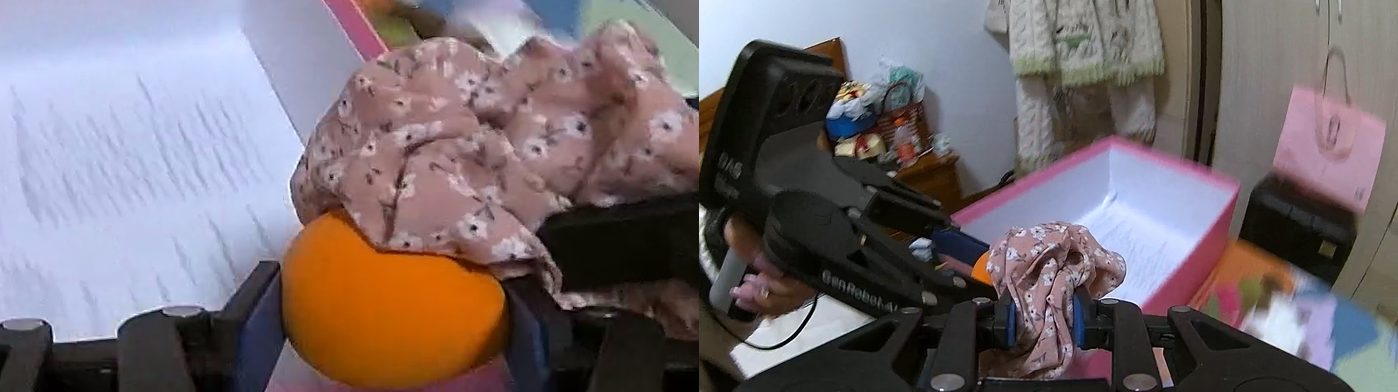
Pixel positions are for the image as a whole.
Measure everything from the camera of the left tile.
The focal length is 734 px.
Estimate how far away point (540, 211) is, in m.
0.141
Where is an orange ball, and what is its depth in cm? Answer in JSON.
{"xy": [391, 312], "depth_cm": 13.3}
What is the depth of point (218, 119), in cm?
39.4
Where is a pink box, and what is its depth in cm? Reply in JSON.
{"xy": [84, 92], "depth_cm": 39.2}
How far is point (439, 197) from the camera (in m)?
0.138
